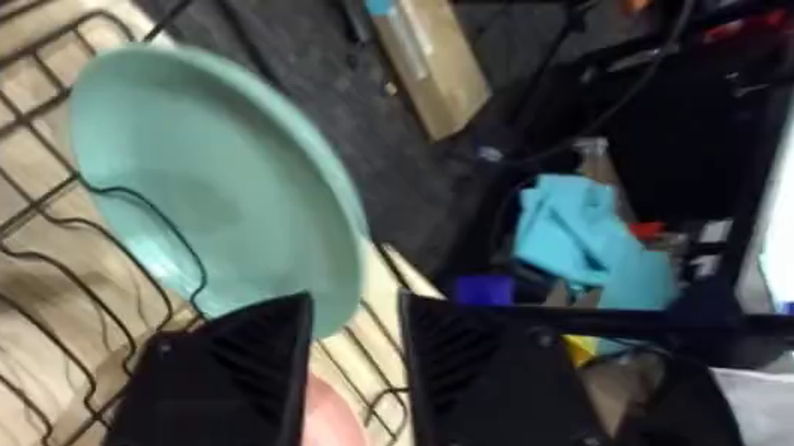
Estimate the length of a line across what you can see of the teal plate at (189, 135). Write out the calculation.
Actual size ≈ 16.2 cm
Edges: (110, 52), (347, 318)
Apparent size = √((347 - 110)² + (318 - 52)²) = 356 px
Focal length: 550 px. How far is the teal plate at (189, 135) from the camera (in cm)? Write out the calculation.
Depth = focal length × actual size / apparent size = 550 × 16.2 / 356 = 25.0 cm
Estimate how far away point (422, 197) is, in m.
1.717
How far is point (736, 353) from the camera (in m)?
0.965
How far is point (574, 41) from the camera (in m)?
2.252
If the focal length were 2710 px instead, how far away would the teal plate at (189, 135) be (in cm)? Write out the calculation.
Depth = focal length × actual size / apparent size = 2710 × 16.2 / 356 = 123.3 cm
